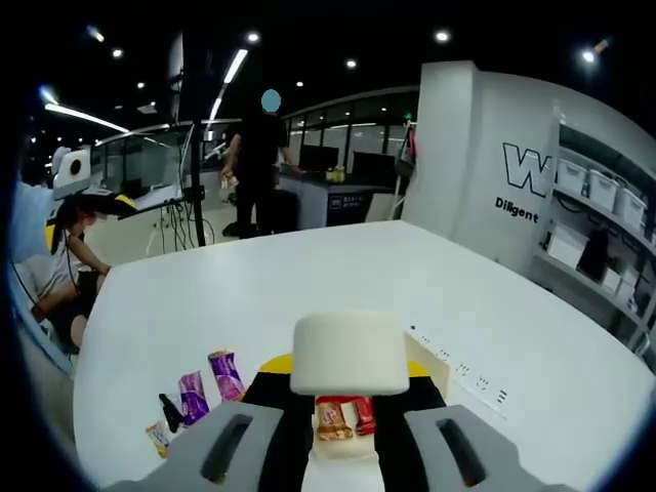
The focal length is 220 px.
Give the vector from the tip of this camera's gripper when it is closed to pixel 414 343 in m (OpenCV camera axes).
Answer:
(0.096, 0.071, 0.152)

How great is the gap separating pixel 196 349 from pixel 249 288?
17.6 cm

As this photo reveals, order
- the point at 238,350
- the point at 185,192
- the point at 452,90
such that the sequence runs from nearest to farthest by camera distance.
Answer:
1. the point at 238,350
2. the point at 185,192
3. the point at 452,90

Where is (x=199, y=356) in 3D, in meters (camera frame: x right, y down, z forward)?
(-0.200, 0.143, 0.236)

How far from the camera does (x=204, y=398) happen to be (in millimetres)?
176

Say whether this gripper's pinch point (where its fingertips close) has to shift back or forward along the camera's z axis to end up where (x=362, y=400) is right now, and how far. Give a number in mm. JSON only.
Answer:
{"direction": "forward", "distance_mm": 78}

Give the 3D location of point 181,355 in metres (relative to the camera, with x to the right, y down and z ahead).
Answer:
(-0.229, 0.144, 0.227)

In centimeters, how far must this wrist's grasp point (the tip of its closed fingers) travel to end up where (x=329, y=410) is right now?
12.9

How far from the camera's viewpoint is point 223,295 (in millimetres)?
371

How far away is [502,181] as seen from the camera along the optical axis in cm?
174.1

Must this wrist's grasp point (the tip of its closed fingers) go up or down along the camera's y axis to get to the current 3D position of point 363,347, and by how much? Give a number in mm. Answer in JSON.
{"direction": "up", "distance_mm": 28}

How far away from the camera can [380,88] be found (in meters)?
2.94

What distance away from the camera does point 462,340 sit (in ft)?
1.06

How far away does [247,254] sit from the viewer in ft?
1.75

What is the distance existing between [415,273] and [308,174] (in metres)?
2.51

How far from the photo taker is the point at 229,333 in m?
0.29

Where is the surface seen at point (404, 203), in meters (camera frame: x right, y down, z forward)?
(0.791, -0.643, 2.528)

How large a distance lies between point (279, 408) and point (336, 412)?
0.580ft

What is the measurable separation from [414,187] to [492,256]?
1224 mm

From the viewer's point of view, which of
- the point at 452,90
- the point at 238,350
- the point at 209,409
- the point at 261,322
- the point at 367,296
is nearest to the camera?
the point at 209,409

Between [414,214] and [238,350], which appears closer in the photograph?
[238,350]

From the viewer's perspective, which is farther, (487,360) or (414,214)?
(414,214)

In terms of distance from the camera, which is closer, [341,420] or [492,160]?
[341,420]

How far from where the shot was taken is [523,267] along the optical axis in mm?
1705

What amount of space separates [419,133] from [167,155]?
16.768 feet

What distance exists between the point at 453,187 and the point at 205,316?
2.36m

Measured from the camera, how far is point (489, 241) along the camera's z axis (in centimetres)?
200.5
